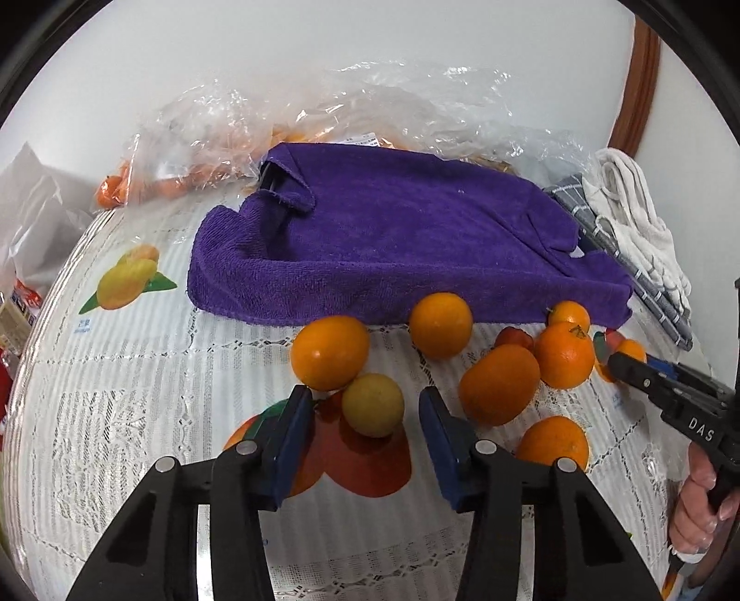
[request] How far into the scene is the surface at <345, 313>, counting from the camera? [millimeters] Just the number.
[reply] 146
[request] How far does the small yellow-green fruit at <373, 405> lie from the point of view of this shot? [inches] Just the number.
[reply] 4.2
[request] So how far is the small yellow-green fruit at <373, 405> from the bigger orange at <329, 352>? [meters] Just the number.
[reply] 0.027
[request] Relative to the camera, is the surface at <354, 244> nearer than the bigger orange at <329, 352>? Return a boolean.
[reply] false
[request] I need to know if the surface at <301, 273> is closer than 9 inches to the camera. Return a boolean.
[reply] true
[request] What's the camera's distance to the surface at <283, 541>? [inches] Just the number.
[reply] 3.3
